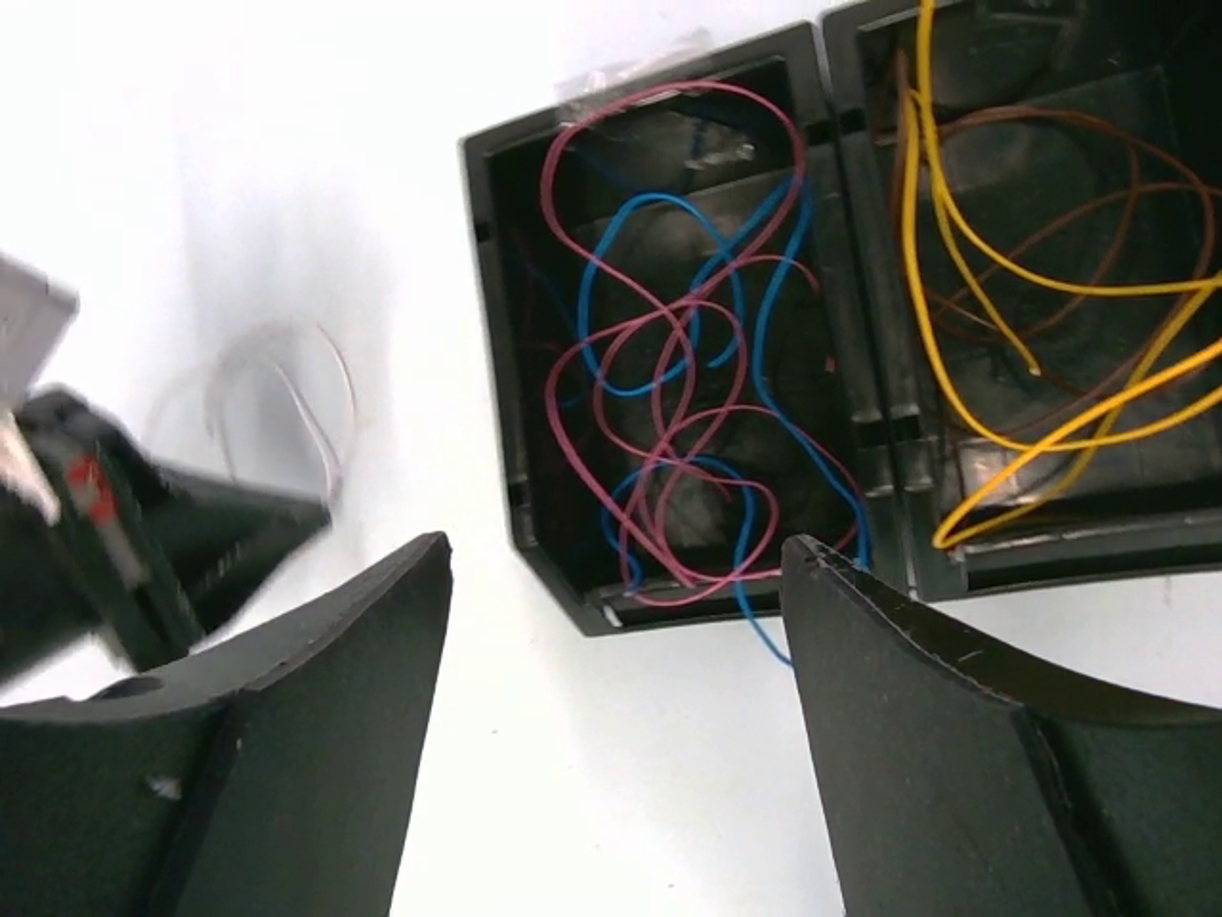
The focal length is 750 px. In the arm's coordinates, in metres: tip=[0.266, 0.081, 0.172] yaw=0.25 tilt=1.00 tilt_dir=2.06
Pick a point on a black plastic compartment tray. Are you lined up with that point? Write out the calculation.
Black plastic compartment tray: at (1127, 62)
Spot straight below the gripper: (743, 525)
Gap right in the image ≈ 0.135 m
Gap up in the image ≈ 0.153 m
Image right, in the arm's axes = (cos(yaw), sin(yaw)) = (cos(0.25), sin(0.25)) = (0.969, 0.247)
Image up, in the arm's axes = (-sin(yaw), cos(yaw)) = (-0.247, 0.969)
Move = gap right * image right + gap up * image up = 0.135 * (0.969, 0.247) + 0.153 * (-0.247, 0.969) = (0.093, 0.182) m
Target = tip + move = (0.266, 0.081) + (0.093, 0.182) = (0.359, 0.263) m
Length of the move = sqrt(0.093^2 + 0.182^2) = 0.204 m
Lined up (within 0.02 m)? 0.204 >= 0.02, so no
